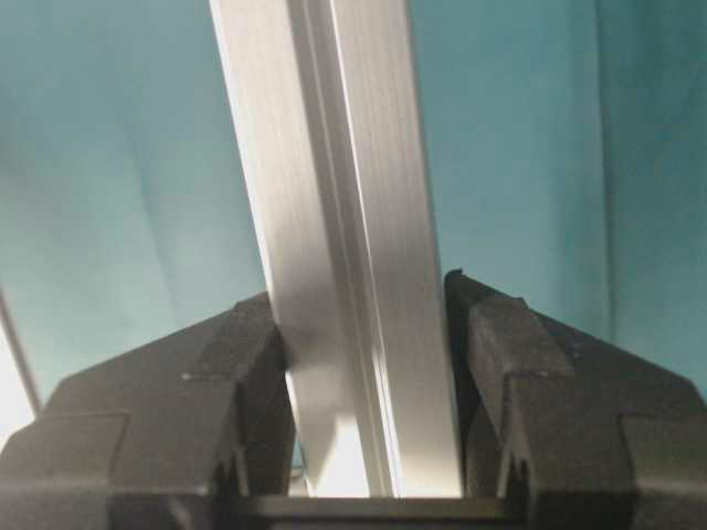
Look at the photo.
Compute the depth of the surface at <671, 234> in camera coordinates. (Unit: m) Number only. 0.507
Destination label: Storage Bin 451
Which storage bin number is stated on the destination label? Storage Bin 451.
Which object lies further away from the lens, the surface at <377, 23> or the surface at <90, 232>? surface at <90, 232>
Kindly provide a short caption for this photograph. A grooved metallic piece between dark gripper jaws against a teal background.
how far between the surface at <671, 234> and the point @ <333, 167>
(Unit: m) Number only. 0.454
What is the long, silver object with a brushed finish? It appears to be a straight piece of metal with a groove running along its length.
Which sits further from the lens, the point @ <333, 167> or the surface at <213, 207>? surface at <213, 207>
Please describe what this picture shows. The picture shows a silver metallic object with a lengthwise groove positioned between two dark gripper jaws, with a blue-green surface behind it.
